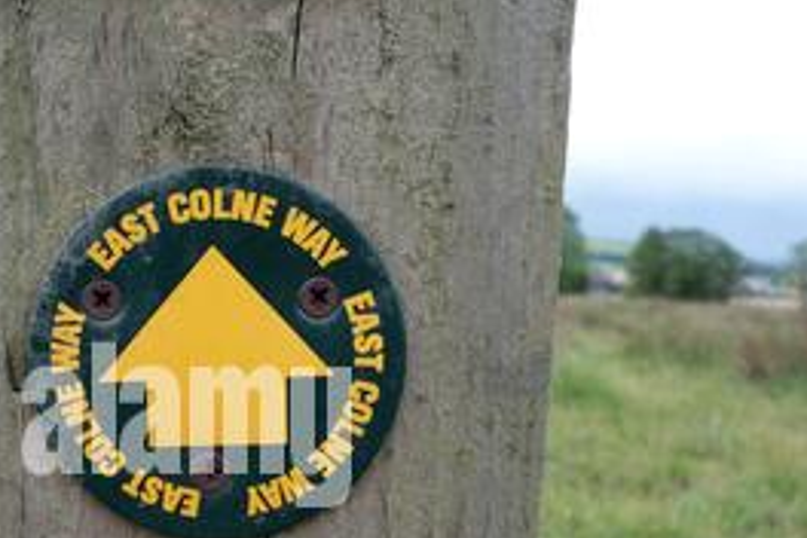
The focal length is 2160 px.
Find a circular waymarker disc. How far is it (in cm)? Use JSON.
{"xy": [218, 353], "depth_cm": 43.7}
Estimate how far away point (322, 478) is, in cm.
44.6
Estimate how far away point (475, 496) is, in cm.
45.2
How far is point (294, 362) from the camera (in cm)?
44.0
